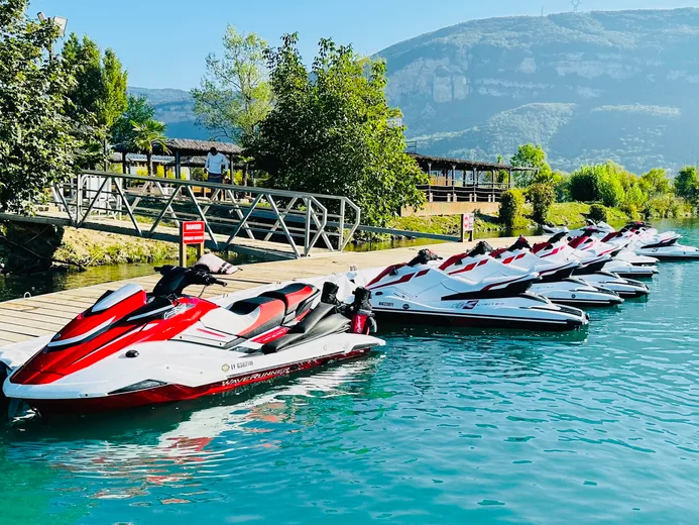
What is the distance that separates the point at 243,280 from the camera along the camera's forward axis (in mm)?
11762

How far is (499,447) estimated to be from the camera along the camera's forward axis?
6067mm

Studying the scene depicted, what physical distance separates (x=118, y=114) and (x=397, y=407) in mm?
50841

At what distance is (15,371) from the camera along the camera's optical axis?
20.5 ft

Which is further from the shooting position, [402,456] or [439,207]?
[439,207]

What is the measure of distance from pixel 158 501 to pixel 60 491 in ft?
2.55

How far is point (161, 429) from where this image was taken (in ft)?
21.3

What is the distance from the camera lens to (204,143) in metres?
41.0

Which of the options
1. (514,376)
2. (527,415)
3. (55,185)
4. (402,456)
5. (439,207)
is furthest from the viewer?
(439,207)

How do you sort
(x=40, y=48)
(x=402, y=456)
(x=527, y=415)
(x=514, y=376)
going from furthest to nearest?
(x=40, y=48), (x=514, y=376), (x=527, y=415), (x=402, y=456)

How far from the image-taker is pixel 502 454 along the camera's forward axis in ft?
19.4

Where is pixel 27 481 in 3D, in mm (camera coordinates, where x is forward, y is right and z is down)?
(5326, -2449, 1662)

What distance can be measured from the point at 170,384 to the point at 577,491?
12.2ft

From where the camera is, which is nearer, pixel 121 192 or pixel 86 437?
pixel 86 437

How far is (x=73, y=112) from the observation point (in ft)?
149

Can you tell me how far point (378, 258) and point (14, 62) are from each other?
26.9 feet

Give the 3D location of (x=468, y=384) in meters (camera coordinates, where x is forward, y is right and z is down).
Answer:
(8.17, 1.39, 1.42)

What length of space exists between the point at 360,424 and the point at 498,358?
11.2 feet

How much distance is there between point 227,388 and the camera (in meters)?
7.48

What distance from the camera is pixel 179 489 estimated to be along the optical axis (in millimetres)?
5206

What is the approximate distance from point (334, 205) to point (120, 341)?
70.0 feet

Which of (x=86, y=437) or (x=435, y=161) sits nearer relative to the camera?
(x=86, y=437)

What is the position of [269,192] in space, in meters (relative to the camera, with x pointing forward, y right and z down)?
(14.25, -1.62, -1.43)
